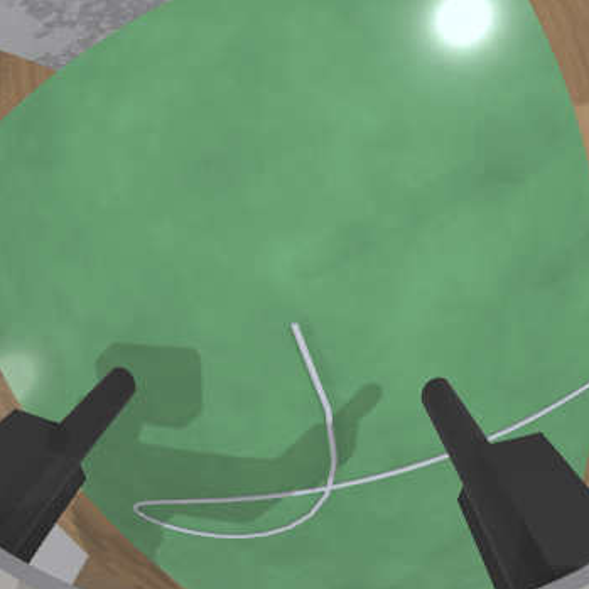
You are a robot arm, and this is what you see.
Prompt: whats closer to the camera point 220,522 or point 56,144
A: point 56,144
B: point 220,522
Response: A

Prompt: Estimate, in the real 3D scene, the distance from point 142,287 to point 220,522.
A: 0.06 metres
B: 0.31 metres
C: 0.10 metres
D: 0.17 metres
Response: D

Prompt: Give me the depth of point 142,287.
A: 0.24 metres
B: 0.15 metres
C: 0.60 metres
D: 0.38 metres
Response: B

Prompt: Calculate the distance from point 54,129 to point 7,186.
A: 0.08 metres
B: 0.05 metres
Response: B

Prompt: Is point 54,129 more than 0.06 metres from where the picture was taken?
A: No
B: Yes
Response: B

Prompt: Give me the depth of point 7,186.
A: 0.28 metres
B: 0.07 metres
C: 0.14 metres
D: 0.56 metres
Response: C

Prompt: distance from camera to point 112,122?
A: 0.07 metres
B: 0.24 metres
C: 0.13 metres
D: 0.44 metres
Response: C

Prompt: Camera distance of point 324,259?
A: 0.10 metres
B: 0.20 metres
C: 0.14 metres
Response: C

